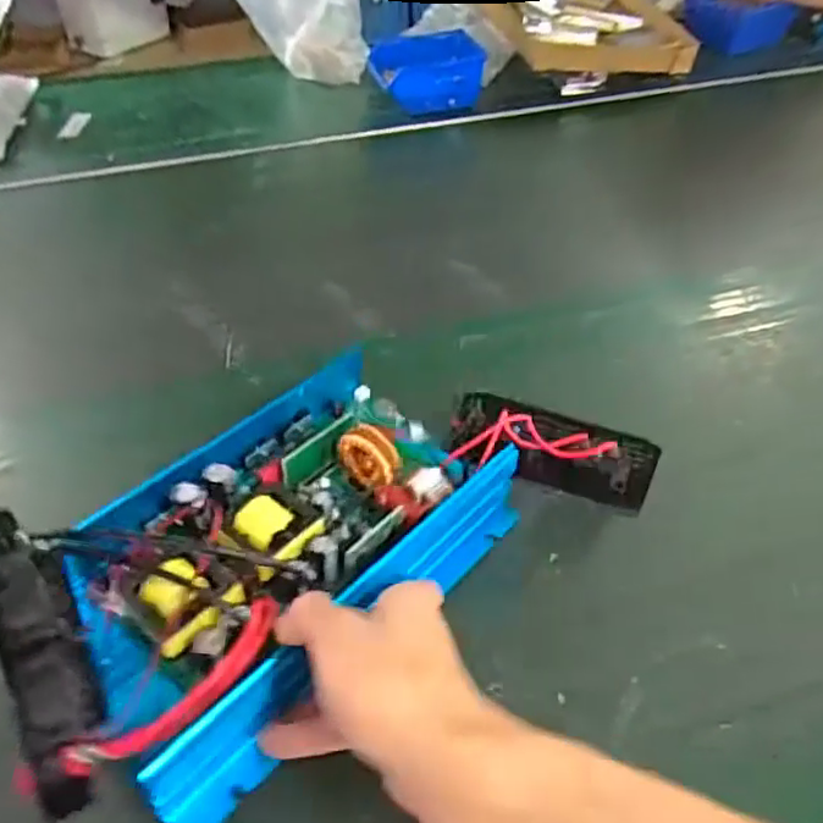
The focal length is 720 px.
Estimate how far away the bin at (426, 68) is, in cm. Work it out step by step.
Endpoints: (368, 67), (485, 67)
Physical size ≈ 14.8 cm
Size in pixels = 485 - 368 = 117 px
Depth = focal length × physical size / size in pixels = 720 × 14.8 / 117 = 91.1 cm
